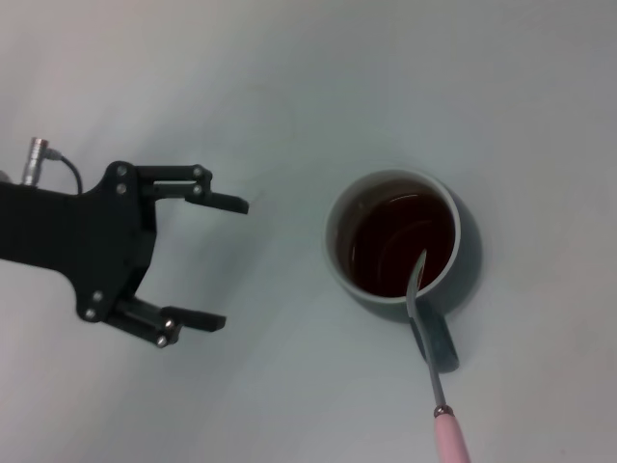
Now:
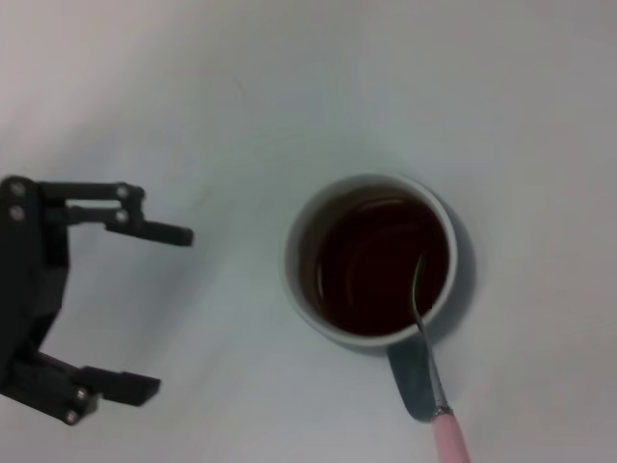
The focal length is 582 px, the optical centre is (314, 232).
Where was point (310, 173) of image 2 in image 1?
[346, 170]
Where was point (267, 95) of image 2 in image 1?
[311, 105]
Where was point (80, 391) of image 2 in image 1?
[168, 321]
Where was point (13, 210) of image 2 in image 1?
[119, 187]
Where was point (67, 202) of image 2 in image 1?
[155, 182]
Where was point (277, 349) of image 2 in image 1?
[315, 317]
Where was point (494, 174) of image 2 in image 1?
[501, 171]
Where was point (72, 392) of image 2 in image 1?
[162, 322]
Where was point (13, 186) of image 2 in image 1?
[118, 169]
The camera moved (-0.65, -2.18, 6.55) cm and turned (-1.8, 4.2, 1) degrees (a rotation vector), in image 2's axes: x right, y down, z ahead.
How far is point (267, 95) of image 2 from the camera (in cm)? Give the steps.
Match in image 1: (311, 105)
Lens distortion: small
With the camera's turn undone = (311, 105) rotated by (1.8, -4.2, -1) degrees = (266, 86)
Disparity in y = 86 - 95 = -9 px, too small to triangulate
Depth by eye ≈ 38.0 cm
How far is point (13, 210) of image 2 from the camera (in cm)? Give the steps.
Match in image 1: (119, 187)
Lens distortion: small
With the camera's turn undone = (119, 187) rotated by (1.8, -4.2, -1) degrees = (69, 171)
Disparity in x = 69 - 13 = 56 px
Pixels from centre = 69 - 314 = -245 px
Depth = (focal length · move right - pixels from centre · move ahead) / disparity = (582 · (-0.65) - (-245) · 6.55) / 56 = (-378.3 - (-1604.75)) / 56 = 1226.45 / 56 = 21.9 cm
